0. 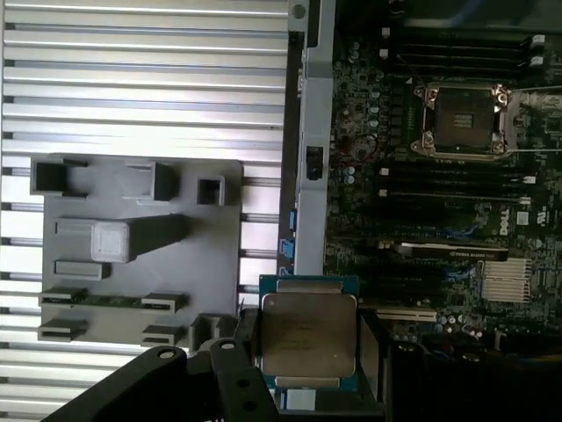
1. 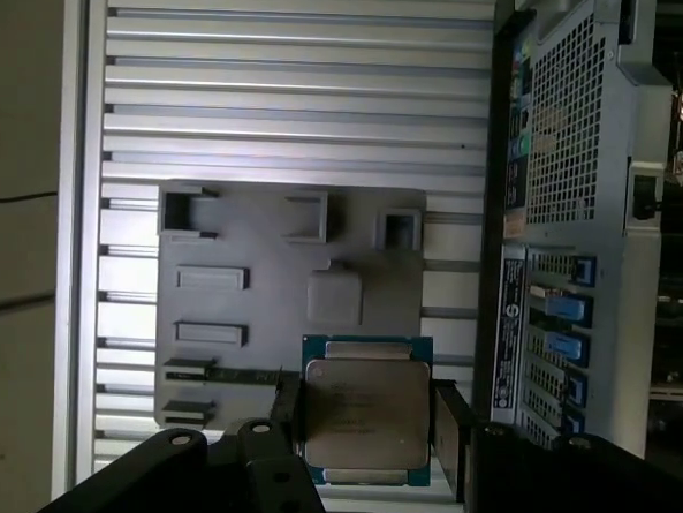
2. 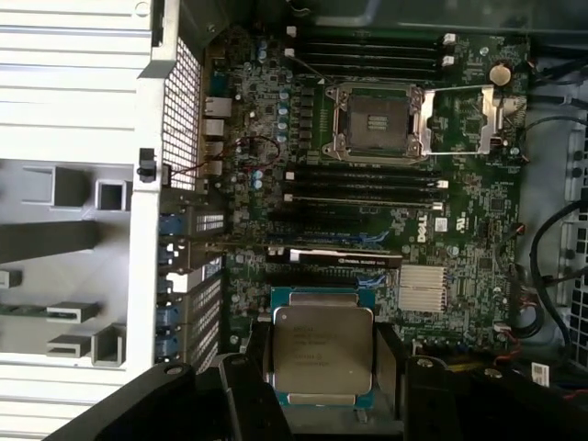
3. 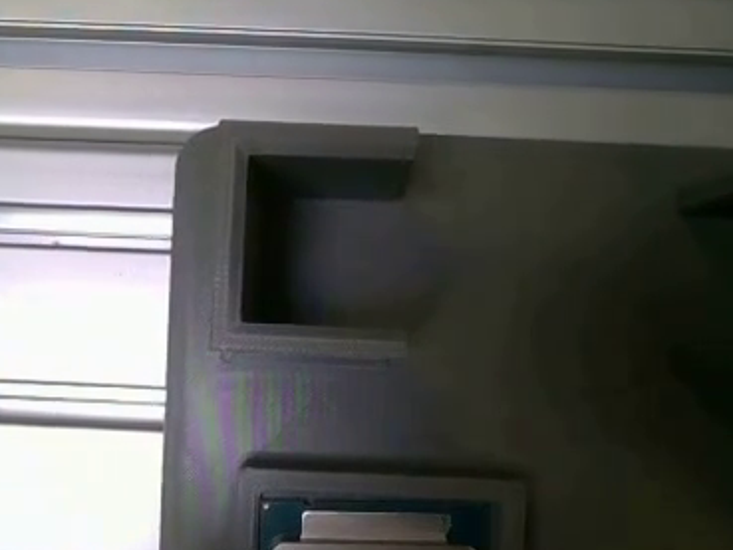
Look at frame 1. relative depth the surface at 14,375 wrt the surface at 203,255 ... 849 mm
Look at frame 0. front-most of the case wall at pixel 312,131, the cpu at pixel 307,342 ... the cpu
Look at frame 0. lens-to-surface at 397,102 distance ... 345 mm
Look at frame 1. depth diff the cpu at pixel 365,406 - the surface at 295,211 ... -216 mm
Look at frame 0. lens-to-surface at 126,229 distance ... 239 mm
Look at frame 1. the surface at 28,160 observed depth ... 1201 mm
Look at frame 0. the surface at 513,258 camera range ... 351 mm
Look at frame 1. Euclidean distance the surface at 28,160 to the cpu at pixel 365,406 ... 1387 mm
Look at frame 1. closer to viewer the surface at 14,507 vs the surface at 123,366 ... the surface at 123,366
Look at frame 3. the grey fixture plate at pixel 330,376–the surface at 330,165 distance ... 47 mm
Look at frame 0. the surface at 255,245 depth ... 382 mm
